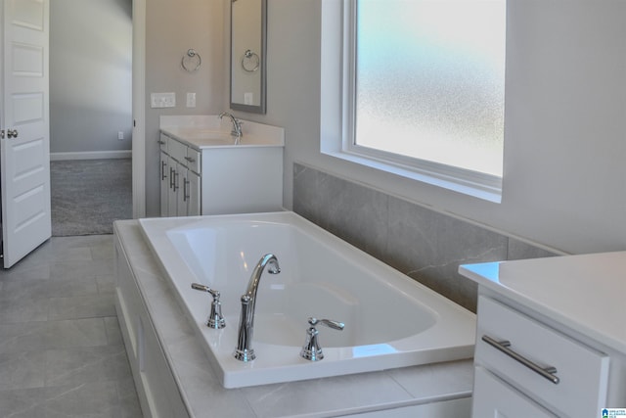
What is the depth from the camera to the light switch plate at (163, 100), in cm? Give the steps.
Opposite edges: (150, 100), (175, 100)
Physical size parallel to the image plane ≈ 19.4 cm
Size in the image = 175 − 150 = 25 px
Focal length ≈ 720 px
Distance = focal length × physical size ÷ size in the image = 720 × 19.4 ÷ 25 = 558.7 cm
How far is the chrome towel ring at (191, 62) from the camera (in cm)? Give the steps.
Opposite edges: (191, 48), (191, 72)
Physical size parallel to the image plane ≈ 18.3 cm
Size in the image = 72 − 48 = 24 px
Distance = focal length × physical size ÷ size in the image = 720 × 18.3 ÷ 24 = 549.0 cm
